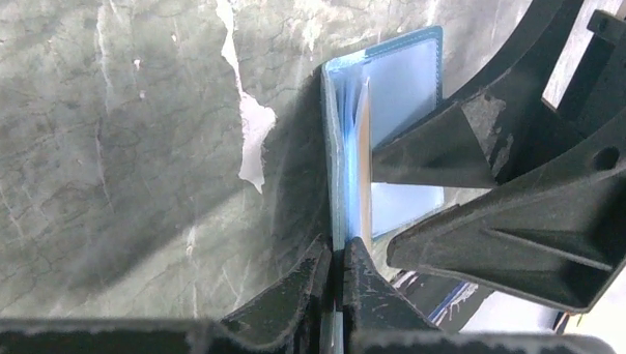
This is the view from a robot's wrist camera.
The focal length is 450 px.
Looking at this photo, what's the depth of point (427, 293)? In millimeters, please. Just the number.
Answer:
311
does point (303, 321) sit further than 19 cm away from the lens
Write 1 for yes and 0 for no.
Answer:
0
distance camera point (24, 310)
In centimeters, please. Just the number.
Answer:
13.1
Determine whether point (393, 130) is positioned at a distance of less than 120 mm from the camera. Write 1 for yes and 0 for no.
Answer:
0
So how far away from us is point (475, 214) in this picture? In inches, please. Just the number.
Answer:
5.9
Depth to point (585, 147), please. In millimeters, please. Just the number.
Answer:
141
